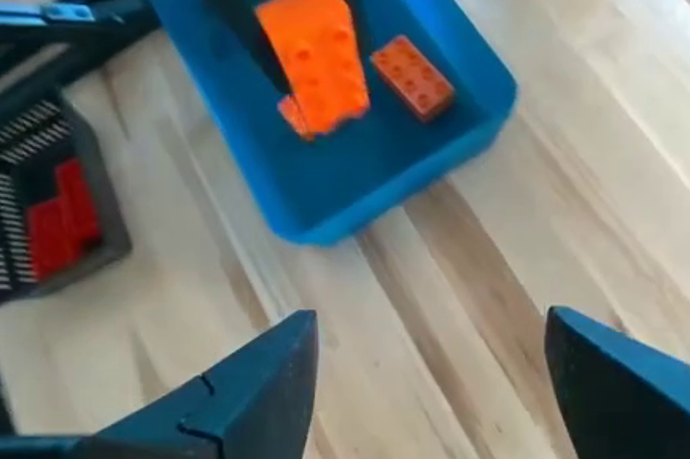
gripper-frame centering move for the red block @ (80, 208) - Left by 261 mm; down by 65 mm.
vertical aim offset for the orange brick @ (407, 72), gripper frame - Up by 39 mm.
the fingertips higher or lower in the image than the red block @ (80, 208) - Lower.
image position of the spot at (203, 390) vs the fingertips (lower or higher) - Lower.
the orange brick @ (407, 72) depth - 393 mm.
